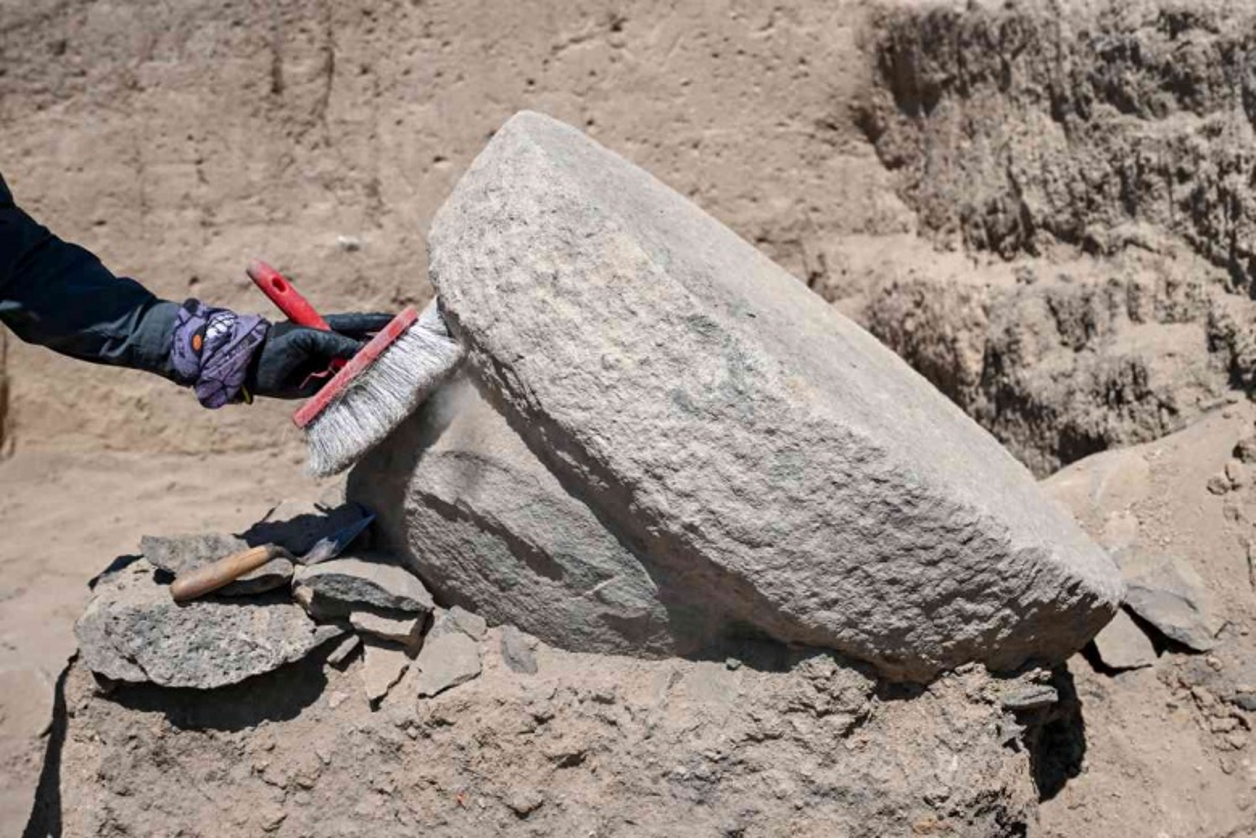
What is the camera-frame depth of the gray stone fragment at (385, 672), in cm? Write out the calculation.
Edge pixels: (374, 643), (374, 702)
Physical size across the line of sight ≈ 11.0 cm
Apparent size = 702 - 643 = 59 px
Focal length ≈ 1370 px
Depth = focal length · physical size / apparent size = 1370 · 11.0 / 59 = 255.4 cm
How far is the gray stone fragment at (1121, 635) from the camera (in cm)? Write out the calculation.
Edge pixels: (1109, 622), (1150, 666)
Physical size across the line of sight ≈ 12.1 cm
Apparent size = √((1150 - 1109)² + (666 - 622)²) = 60 px
Depth = focal length · physical size / apparent size = 1370 · 12.1 / 60 = 276.3 cm
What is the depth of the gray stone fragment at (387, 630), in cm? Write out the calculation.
Edge pixels: (348, 621), (424, 626)
Physical size across the line of sight ≈ 14.1 cm
Apparent size = √((424 - 348)² + (626 - 621)²) = 76 px
Depth = focal length · physical size / apparent size = 1370 · 14.1 / 76 = 254.2 cm
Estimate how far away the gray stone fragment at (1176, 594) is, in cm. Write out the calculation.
Edge pixels: (1118, 555), (1218, 631)
Physical size across the line of sight ≈ 25.0 cm
Apparent size = √((1218 - 1118)² + (631 - 555)²) = 126 px
Depth = focal length · physical size / apparent size = 1370 · 25.0 / 126 = 271.8 cm
